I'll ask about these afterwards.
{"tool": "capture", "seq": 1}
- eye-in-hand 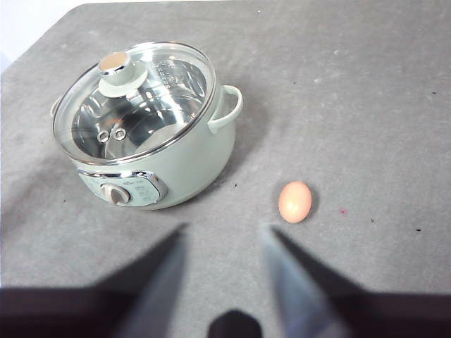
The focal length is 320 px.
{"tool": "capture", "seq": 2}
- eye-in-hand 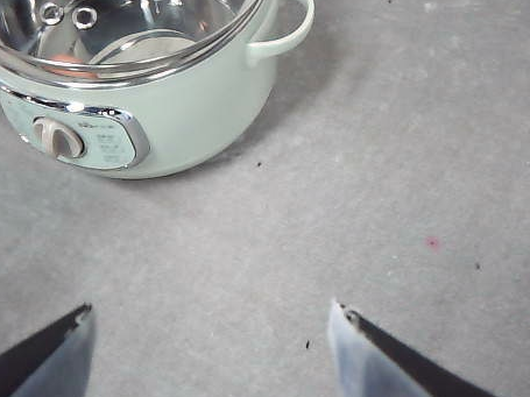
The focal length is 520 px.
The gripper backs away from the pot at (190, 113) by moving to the right.
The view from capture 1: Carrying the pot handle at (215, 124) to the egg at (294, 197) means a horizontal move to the right in the frame.
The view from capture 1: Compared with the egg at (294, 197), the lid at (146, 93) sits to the left in the photo.
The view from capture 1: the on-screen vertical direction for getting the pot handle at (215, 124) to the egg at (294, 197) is down
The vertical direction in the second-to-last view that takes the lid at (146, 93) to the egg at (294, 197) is down.
